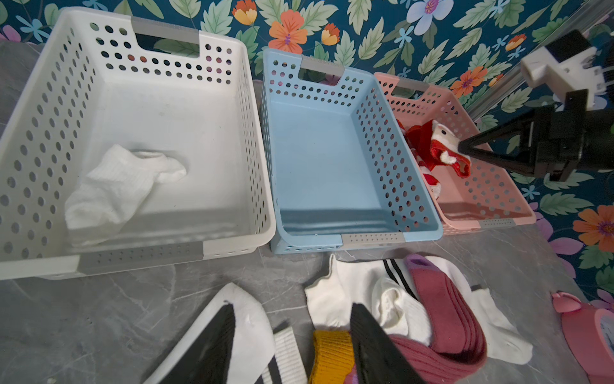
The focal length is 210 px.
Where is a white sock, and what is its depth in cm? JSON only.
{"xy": [107, 197], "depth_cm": 21.0}
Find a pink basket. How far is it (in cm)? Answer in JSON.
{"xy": [480, 202], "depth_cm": 40.6}
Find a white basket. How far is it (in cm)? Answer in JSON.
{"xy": [107, 92], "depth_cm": 30.4}
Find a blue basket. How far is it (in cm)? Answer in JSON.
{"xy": [352, 199], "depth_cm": 35.3}
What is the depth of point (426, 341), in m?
0.252
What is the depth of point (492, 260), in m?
0.394
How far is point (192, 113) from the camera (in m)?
0.331
